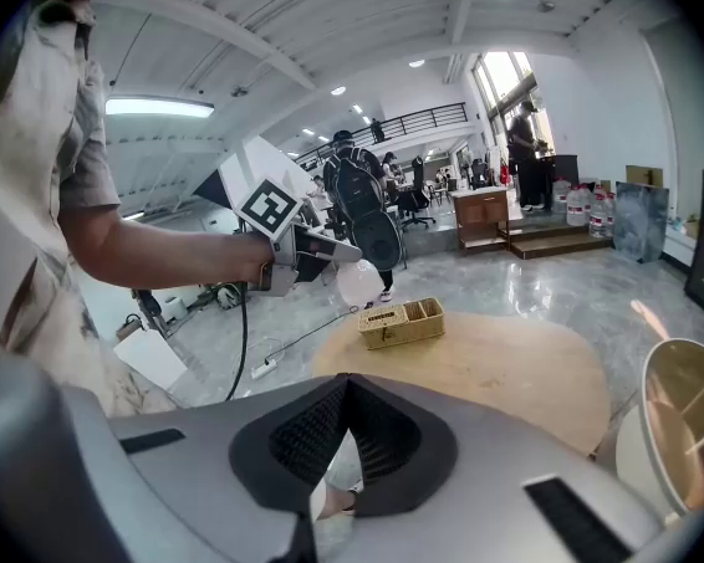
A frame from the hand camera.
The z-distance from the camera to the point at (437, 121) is 603.9 centimetres.
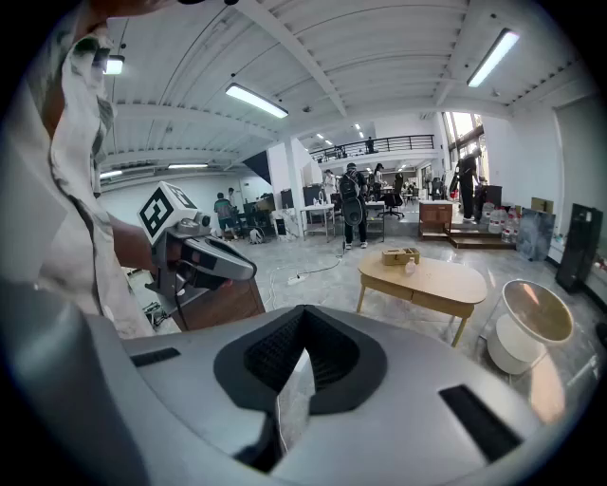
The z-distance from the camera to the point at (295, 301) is 155.0 centimetres.
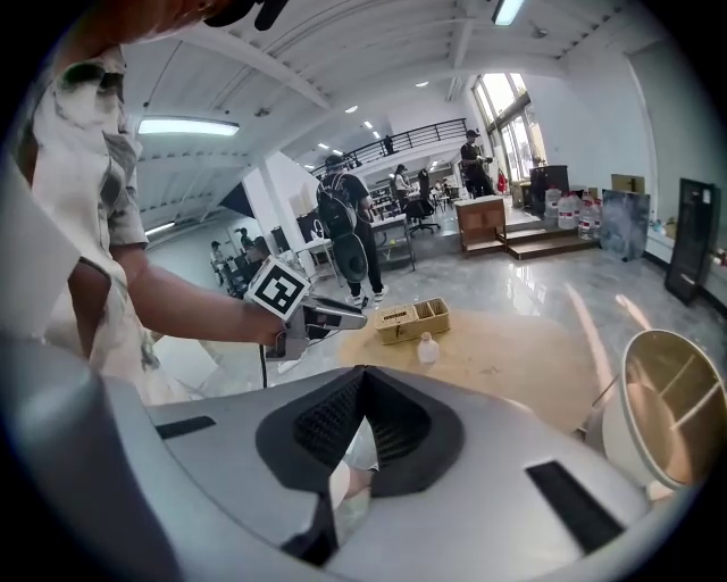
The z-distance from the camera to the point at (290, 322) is 23.8 centimetres.
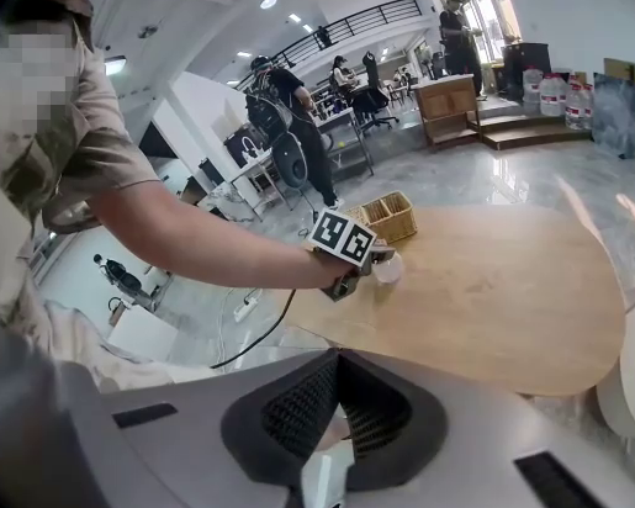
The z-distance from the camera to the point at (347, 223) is 28.3 centimetres.
